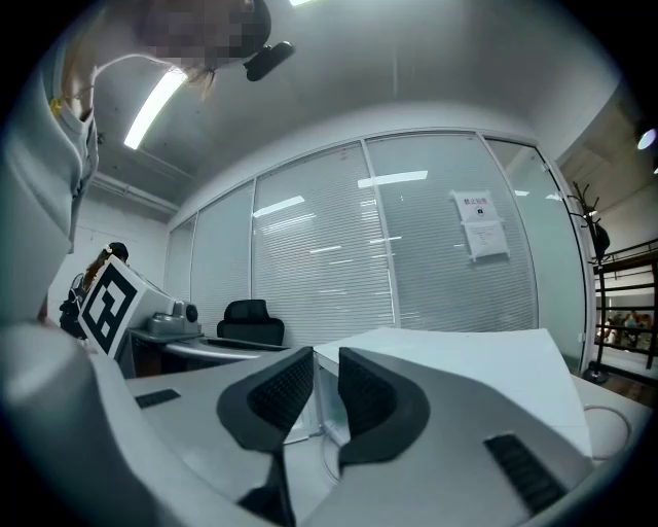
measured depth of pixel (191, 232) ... 171 cm
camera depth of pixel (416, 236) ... 87 cm
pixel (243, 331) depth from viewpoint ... 97 cm
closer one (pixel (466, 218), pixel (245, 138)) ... Pixel (466, 218)
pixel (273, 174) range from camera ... 133 cm
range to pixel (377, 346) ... 31 cm
